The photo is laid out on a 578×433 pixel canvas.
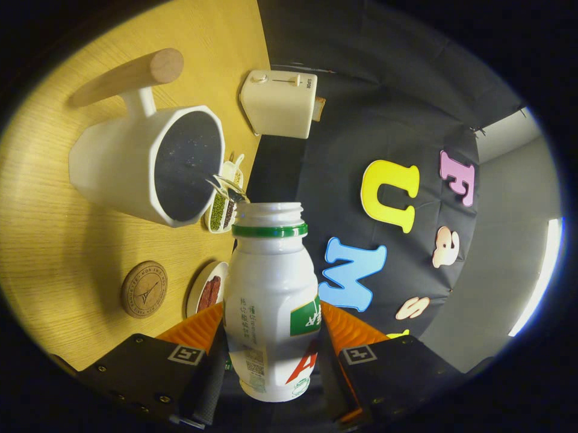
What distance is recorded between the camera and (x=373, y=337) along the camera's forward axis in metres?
0.081

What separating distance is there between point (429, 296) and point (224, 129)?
48.31 inches

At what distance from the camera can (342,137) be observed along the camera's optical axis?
745mm

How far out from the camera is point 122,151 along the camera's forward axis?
0.209ft

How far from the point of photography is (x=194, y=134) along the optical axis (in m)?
0.106

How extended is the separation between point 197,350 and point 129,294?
151mm

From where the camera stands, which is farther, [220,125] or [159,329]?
[159,329]

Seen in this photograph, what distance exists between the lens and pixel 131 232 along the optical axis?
0.502 ft

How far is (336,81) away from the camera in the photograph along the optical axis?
2.404ft

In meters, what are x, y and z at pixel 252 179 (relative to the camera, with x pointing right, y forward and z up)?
(-0.137, 0.734, 0.163)

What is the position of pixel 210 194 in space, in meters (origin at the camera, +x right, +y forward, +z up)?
(-0.054, 0.129, 0.018)

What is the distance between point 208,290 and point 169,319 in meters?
0.106

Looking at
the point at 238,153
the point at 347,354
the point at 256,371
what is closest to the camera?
the point at 347,354

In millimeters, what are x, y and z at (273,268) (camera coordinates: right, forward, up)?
(-7, 90, -28)

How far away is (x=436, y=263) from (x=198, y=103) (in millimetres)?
1158

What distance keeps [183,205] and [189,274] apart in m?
0.265

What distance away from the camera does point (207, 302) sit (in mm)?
321

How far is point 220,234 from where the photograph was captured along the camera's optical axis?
1.540ft

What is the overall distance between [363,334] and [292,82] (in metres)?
0.453

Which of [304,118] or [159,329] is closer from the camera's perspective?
[159,329]

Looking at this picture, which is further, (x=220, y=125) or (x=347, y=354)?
(x=220, y=125)

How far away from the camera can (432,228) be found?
30.65 inches

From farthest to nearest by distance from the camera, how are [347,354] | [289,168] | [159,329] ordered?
1. [289,168]
2. [159,329]
3. [347,354]
